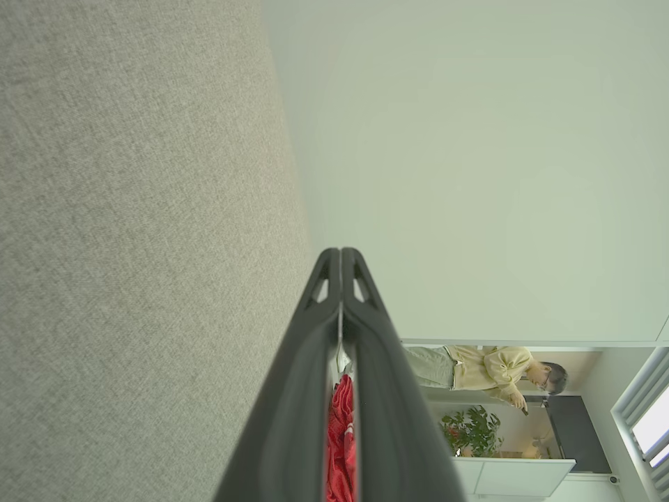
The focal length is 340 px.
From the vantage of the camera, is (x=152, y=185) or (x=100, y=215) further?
(x=152, y=185)

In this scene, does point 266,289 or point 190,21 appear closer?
point 190,21

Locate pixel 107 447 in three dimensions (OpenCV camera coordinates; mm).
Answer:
(-102, 88, 147)

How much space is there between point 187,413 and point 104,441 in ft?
0.165

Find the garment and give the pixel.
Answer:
(340, 447)

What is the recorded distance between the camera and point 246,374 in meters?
0.254

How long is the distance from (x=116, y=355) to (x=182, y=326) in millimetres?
39

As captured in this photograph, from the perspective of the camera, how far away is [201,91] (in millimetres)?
196

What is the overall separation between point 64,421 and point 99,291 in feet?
0.170

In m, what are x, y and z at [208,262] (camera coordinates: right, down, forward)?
(-0.077, 0.007, 0.205)

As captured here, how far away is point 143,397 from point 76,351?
0.046 metres

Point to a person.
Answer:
[488,370]

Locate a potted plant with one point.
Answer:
(475,432)

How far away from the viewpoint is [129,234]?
14.9cm

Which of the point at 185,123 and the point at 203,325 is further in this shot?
the point at 203,325

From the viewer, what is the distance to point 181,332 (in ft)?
0.604

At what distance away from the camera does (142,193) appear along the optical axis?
0.154 meters

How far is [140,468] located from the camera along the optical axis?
16.5 cm

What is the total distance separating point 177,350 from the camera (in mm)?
182

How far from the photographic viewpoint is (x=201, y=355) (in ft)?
0.660
